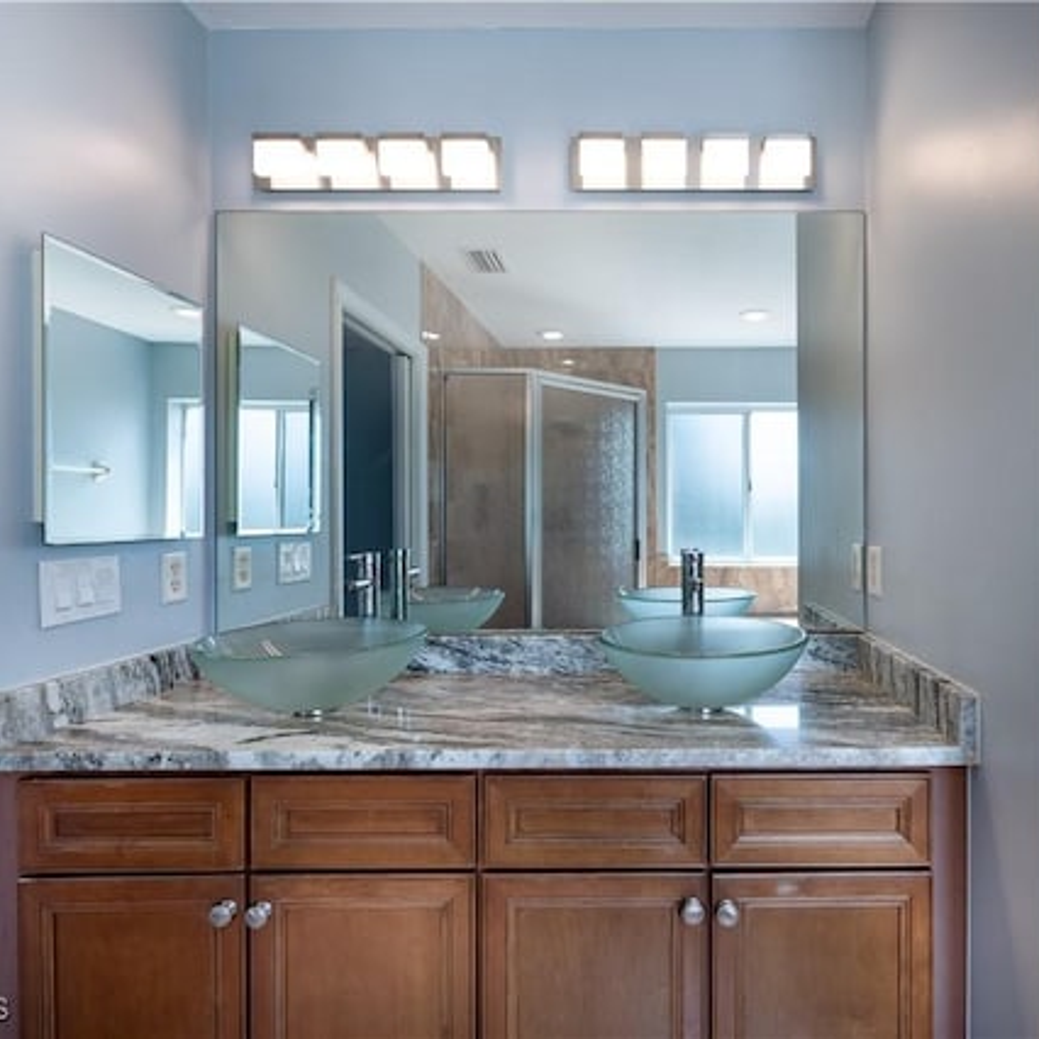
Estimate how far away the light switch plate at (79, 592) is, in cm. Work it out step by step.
Edges: (38, 592), (121, 592)
True size ≈ 15.9 cm
Apparent size = 121 − 38 = 83 px
Focal length ≈ 760 px
Depth = focal length × true size / apparent size = 760 × 15.9 / 83 = 145.6 cm
